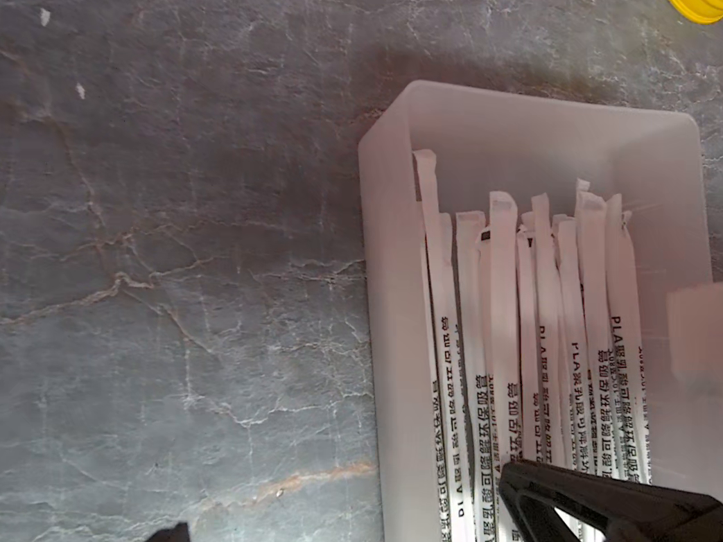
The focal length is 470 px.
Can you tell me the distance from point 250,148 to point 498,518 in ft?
0.684

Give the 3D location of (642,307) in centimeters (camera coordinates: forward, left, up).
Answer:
(26.7, -16.8, -2.1)

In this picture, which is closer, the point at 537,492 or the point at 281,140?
the point at 537,492

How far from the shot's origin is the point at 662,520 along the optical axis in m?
0.149

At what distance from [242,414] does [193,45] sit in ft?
0.508

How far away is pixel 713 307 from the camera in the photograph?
0.418 feet

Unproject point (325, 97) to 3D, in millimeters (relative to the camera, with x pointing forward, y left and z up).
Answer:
(234, 17, 80)

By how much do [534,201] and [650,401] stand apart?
0.132 meters

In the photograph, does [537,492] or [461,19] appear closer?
[537,492]

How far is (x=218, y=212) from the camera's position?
8.37 inches

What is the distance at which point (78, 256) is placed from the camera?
0.194 meters

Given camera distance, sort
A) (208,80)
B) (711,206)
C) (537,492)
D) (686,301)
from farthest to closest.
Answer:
1. (711,206)
2. (208,80)
3. (537,492)
4. (686,301)

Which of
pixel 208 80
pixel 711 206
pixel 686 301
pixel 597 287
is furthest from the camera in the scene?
pixel 711 206

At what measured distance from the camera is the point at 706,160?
0.322 metres

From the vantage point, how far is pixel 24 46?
0.196 meters

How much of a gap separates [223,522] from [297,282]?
0.102 m

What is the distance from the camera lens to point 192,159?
21.1cm

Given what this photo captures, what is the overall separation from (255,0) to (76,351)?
166 mm

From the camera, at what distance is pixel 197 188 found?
0.211 m

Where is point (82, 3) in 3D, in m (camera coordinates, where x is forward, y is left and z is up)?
(0.204, 0.115, 0.104)

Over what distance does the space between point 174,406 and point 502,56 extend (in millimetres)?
245

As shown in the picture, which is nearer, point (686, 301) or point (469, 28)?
point (686, 301)

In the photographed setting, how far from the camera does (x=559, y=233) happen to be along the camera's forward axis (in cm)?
25.7
